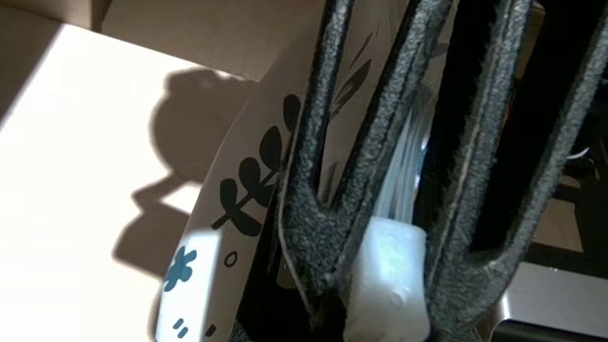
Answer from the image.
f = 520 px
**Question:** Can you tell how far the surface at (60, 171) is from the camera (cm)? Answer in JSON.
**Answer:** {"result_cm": 25.9}

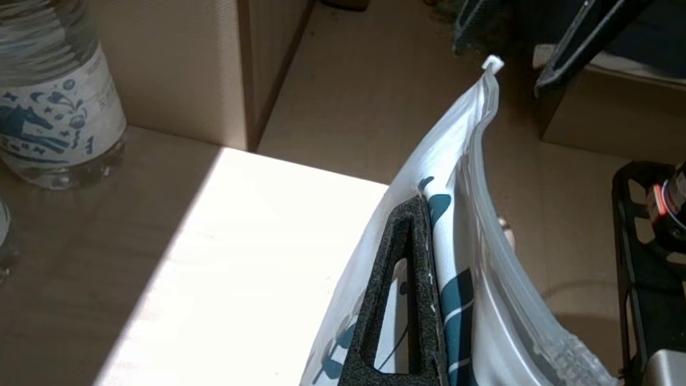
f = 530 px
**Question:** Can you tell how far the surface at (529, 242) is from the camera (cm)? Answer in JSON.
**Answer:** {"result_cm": 132.6}

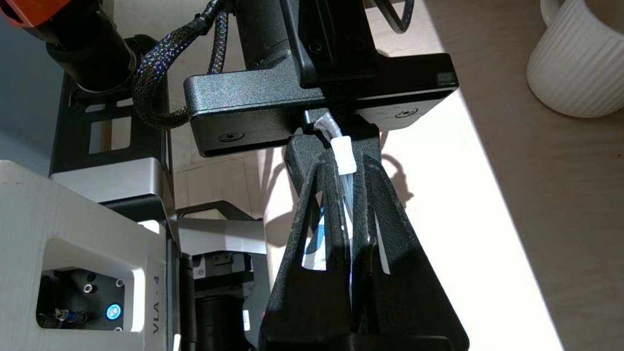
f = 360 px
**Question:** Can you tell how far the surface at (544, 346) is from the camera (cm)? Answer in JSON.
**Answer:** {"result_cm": 25.4}

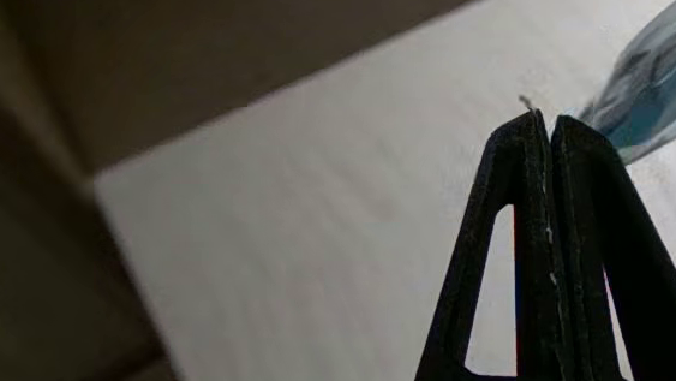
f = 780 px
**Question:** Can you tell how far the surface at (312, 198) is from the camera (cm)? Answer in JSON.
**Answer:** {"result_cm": 32.1}

